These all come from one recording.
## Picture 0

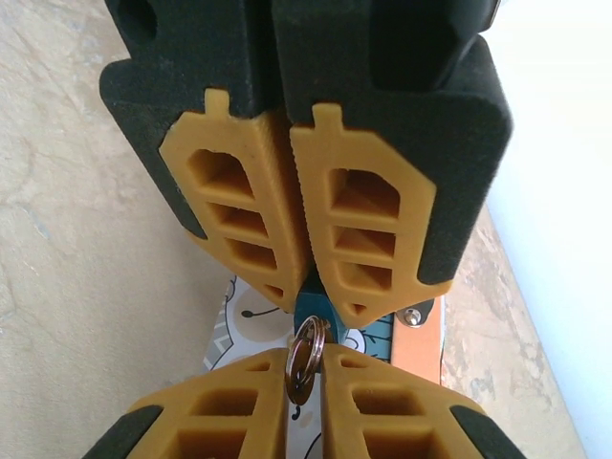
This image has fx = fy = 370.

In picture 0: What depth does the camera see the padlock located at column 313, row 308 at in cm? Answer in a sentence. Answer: The photo places the padlock located at column 313, row 308 at a depth of 8.8cm.
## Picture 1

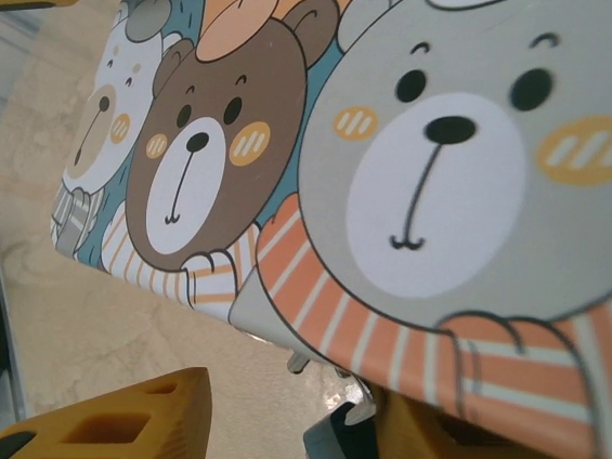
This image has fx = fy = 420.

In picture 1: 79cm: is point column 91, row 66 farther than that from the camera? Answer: No
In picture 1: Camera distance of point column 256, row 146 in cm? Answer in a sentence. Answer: The depth of point column 256, row 146 is 6.5cm.
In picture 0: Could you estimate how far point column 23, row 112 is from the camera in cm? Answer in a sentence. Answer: Point column 23, row 112 is at a depth of 17.9cm.
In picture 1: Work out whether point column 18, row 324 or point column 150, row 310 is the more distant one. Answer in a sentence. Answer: Of point column 18, row 324 and point column 150, row 310, the one with the larger depth is point column 18, row 324.
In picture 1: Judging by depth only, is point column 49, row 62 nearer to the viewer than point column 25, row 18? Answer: Yes
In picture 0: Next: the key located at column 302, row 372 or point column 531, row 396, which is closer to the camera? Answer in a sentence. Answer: Of the two, the key located at column 302, row 372 and point column 531, row 396, the one nearest the camera is the key located at column 302, row 372.
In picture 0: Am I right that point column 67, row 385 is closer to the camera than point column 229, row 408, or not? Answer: No
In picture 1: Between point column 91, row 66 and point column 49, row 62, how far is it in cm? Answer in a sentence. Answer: distance from point column 49, row 62 to point column 91, row 66 is roughly 13.0cm
